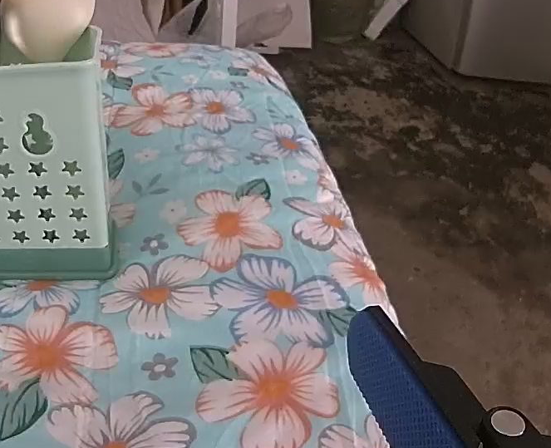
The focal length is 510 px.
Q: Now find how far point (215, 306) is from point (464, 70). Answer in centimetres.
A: I'd say 185.7 cm.
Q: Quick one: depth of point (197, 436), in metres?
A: 0.225 m from the camera.
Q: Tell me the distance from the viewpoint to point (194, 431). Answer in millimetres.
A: It's 227 mm away.
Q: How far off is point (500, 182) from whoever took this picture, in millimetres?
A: Its depth is about 1365 mm.
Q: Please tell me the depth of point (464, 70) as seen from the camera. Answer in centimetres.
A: 184.5 cm, roughly.
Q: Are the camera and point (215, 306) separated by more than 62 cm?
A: No.
